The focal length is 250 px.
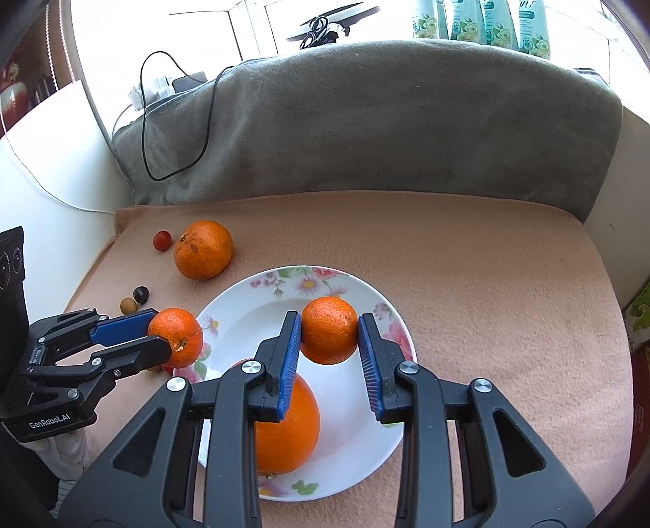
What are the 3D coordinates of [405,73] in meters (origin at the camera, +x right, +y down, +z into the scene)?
(0.072, -0.167, 0.176)

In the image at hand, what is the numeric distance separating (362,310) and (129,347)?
158 mm

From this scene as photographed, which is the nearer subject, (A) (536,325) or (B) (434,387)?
(B) (434,387)

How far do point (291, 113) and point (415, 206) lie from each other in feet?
0.552

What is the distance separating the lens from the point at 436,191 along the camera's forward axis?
26.8 centimetres

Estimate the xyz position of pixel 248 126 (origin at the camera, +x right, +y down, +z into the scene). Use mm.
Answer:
(-89, -148, 246)

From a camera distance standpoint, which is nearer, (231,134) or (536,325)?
(536,325)

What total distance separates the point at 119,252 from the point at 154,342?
0.411m

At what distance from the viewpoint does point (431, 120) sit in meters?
0.203

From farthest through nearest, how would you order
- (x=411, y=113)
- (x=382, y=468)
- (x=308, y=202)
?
(x=308, y=202), (x=411, y=113), (x=382, y=468)

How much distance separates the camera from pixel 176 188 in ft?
1.240

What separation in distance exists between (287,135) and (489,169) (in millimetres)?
226

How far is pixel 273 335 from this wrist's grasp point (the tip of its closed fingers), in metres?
0.088

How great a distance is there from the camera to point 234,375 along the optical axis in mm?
73

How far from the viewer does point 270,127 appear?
243mm

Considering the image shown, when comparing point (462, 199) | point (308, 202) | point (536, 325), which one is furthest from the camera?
point (308, 202)

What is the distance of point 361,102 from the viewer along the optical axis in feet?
0.685

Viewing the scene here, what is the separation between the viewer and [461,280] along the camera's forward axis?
0.648 feet

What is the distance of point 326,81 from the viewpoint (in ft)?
0.651

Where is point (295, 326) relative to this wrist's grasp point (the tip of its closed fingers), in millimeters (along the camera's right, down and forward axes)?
(-15, -5, -21)

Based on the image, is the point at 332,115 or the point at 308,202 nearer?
the point at 332,115

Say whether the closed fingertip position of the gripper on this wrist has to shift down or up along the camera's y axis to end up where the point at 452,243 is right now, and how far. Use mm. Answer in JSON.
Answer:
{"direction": "up", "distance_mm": 49}

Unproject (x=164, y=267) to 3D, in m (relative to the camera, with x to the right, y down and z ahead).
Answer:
(-0.233, 0.016, 0.306)

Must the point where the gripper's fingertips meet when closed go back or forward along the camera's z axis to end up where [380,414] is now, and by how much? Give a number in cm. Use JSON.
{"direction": "back", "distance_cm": 6.5}

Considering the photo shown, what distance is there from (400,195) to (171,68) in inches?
18.46

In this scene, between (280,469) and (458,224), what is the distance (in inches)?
10.21

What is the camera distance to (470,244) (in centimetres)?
21.9
